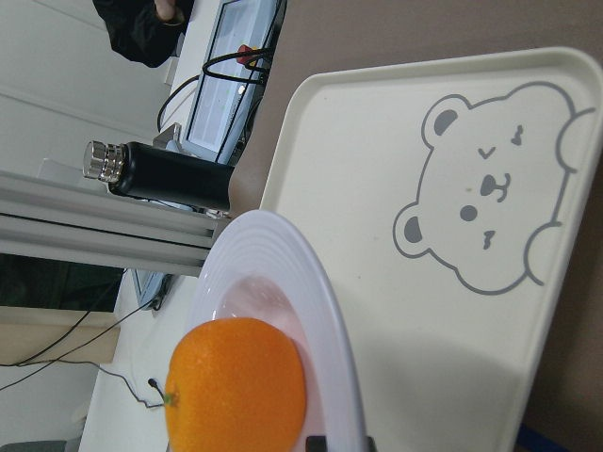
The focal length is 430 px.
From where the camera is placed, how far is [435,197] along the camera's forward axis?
26.0 cm

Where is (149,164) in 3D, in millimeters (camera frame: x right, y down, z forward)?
(-160, -63, 456)

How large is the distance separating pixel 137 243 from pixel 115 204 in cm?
4.0

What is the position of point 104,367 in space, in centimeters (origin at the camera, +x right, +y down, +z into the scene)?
(-41.9, 30.4, 92.0)

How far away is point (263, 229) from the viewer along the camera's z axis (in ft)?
0.63

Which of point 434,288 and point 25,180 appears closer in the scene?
point 434,288

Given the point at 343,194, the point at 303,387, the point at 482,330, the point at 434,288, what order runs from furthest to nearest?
1. the point at 343,194
2. the point at 434,288
3. the point at 482,330
4. the point at 303,387

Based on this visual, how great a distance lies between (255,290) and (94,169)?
30.5 cm

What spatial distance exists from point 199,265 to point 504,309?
29.4cm

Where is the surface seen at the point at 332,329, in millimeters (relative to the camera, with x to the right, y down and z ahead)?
(9, 32, 132)

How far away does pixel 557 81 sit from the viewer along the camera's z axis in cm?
21.5

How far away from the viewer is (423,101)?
281mm

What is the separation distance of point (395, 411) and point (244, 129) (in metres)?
0.38

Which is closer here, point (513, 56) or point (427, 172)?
point (513, 56)

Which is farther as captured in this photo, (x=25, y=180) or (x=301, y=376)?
(x=25, y=180)

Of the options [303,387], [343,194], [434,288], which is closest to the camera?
[303,387]

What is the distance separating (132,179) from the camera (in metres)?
0.45

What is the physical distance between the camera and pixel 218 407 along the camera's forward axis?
0.17 meters

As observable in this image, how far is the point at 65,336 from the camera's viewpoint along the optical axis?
856 millimetres

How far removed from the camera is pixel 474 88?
0.827 ft

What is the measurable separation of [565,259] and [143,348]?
2.394 ft

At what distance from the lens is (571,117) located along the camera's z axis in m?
0.21

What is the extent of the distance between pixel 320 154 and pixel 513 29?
16.1 cm
